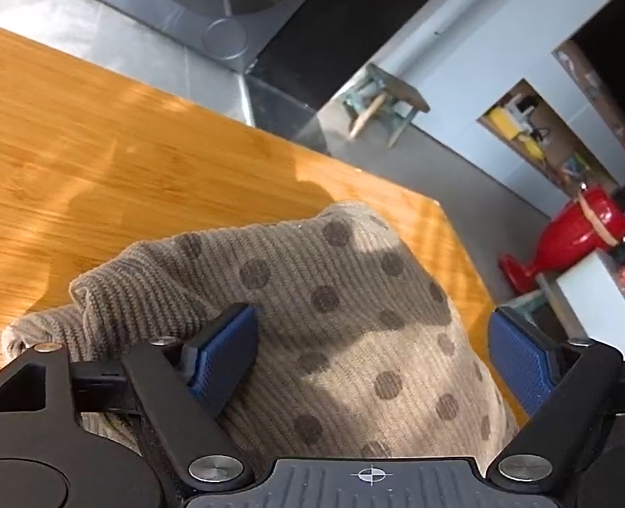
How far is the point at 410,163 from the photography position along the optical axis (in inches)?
81.90

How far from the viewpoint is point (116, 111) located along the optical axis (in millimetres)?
246

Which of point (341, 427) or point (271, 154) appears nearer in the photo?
point (341, 427)

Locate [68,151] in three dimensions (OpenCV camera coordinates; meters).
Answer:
(-0.107, -0.041, 0.208)

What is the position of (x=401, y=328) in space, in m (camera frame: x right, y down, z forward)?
(0.029, 0.025, 0.172)

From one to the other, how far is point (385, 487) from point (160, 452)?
0.110ft

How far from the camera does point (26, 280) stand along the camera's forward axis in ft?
0.532

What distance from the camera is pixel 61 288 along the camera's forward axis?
0.561ft

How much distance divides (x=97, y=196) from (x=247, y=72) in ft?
4.645

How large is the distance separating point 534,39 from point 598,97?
754mm

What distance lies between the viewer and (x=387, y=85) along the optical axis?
5.874 ft

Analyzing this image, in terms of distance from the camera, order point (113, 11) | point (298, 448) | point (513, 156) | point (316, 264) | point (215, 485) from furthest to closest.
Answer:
point (513, 156) → point (113, 11) → point (316, 264) → point (298, 448) → point (215, 485)

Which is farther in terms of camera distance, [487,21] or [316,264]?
[487,21]

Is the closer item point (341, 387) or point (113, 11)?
point (341, 387)

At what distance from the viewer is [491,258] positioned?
205.7cm

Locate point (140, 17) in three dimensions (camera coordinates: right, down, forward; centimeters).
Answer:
(-48.7, -62.6, 128.0)

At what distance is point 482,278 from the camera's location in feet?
6.179

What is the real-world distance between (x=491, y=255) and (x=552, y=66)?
1.081 m

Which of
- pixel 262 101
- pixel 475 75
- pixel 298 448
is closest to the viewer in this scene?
pixel 298 448

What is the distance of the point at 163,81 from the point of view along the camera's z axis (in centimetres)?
125.3

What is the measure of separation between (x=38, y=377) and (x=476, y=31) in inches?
90.88

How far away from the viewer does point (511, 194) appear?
300.2 centimetres

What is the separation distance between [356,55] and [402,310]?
1.544 metres
